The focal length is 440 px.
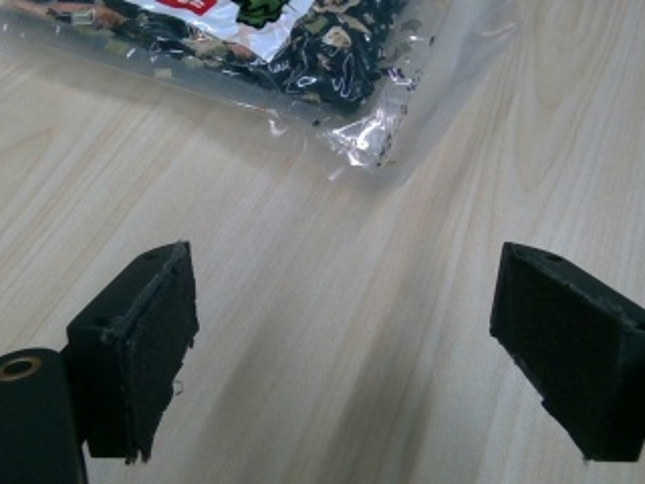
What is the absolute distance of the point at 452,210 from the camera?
15.5 cm

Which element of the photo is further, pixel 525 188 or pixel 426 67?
pixel 426 67

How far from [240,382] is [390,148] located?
9.9 cm

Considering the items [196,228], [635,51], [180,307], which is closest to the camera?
[180,307]

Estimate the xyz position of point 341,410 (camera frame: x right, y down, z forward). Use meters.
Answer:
(0.005, 0.048, 0.124)

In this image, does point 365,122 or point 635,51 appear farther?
point 635,51

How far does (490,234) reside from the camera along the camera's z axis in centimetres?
15.2

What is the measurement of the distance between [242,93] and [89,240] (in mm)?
80

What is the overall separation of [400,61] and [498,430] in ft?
0.477

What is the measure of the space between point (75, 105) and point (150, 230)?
6.7cm

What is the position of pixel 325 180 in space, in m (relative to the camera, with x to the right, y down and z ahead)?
(0.001, -0.022, 0.158)

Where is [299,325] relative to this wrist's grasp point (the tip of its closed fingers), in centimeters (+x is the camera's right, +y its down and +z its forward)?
(-1.3, 1.8, 2.0)

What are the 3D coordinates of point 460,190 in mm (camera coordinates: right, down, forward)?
(50, -19, 159)

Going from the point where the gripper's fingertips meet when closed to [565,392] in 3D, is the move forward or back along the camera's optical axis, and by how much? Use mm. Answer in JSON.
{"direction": "back", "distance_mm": 35}

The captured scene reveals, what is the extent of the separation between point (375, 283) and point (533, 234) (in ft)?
0.192

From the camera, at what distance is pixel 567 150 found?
171 mm

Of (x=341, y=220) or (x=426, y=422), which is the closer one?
(x=426, y=422)

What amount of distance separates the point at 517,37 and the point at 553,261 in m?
0.154

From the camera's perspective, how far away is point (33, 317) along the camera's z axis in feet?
0.425

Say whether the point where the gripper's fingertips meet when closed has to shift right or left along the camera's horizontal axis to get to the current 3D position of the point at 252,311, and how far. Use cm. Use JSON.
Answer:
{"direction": "left", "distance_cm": 2.7}

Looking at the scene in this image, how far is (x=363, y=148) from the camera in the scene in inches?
6.51

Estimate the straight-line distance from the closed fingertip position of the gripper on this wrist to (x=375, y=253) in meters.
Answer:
0.035

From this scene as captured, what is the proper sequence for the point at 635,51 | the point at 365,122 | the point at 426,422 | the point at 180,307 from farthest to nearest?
1. the point at 635,51
2. the point at 365,122
3. the point at 426,422
4. the point at 180,307

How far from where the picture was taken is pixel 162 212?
0.148m

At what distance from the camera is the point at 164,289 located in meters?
0.077

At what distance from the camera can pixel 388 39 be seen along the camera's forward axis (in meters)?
0.185

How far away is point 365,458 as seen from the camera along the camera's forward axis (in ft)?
0.388
